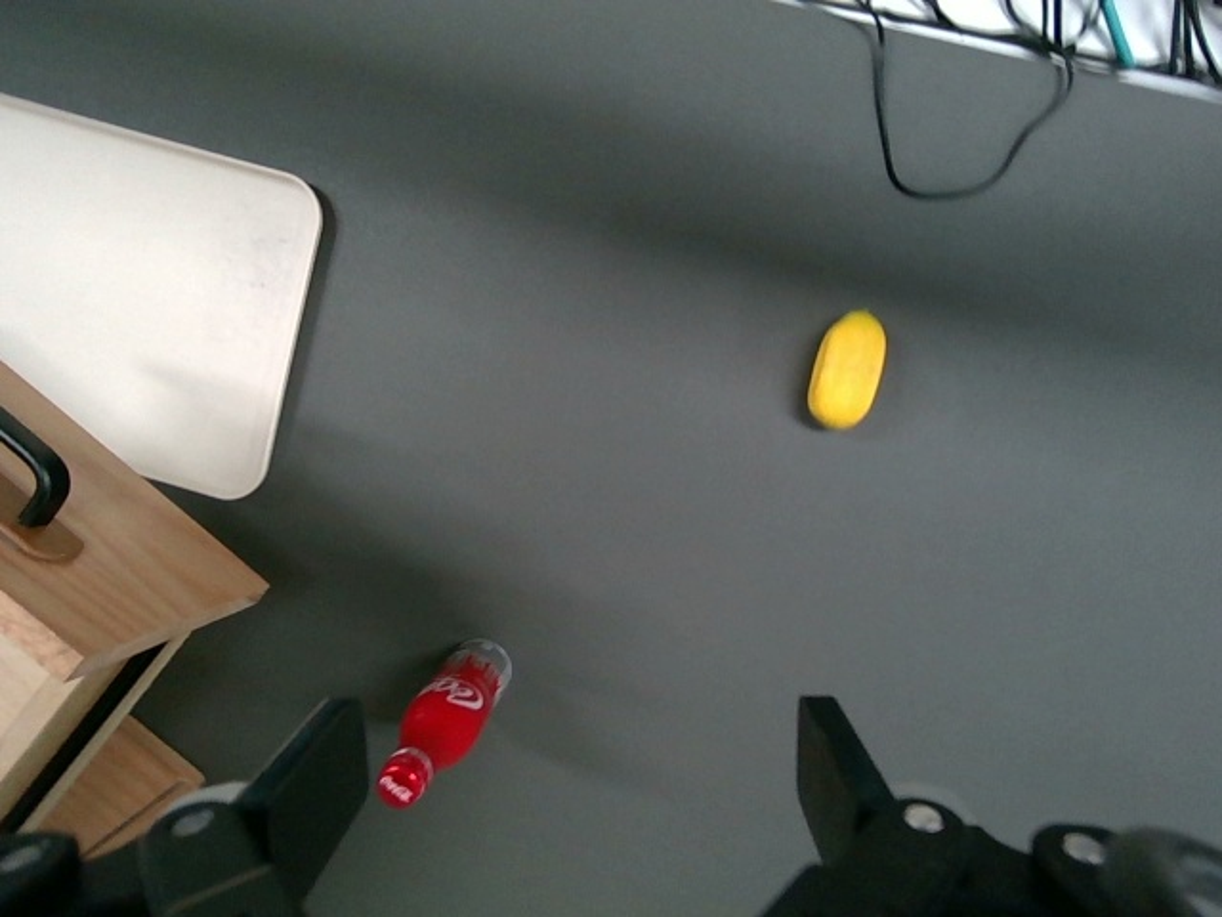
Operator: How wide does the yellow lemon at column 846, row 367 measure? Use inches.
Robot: Somewhere near 2.0 inches.
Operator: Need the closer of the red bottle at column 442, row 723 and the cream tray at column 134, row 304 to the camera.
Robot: The red bottle is the nearer one.
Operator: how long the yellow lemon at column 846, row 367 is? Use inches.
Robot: It's about 3.6 inches long.
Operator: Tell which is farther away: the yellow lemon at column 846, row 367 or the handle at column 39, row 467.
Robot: That's the yellow lemon.
